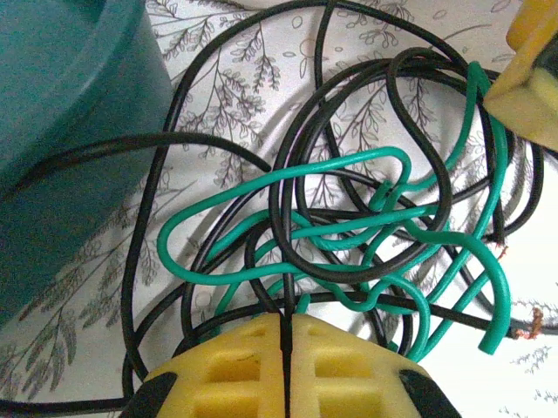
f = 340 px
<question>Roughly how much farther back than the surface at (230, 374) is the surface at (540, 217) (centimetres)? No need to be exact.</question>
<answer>About 5 cm.</answer>
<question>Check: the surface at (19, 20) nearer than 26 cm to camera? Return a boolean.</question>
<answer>True</answer>
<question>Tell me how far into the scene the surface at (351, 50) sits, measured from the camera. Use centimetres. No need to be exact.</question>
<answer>About 14 cm.</answer>
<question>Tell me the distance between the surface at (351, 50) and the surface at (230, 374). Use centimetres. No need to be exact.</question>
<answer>About 13 cm.</answer>
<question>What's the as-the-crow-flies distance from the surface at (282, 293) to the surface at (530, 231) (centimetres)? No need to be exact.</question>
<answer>About 9 cm.</answer>
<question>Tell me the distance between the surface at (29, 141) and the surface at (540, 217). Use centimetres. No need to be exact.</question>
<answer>About 16 cm.</answer>
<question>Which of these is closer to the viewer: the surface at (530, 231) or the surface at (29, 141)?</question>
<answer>The surface at (29, 141).</answer>
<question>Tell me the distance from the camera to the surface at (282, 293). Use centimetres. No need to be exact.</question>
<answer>About 12 cm.</answer>
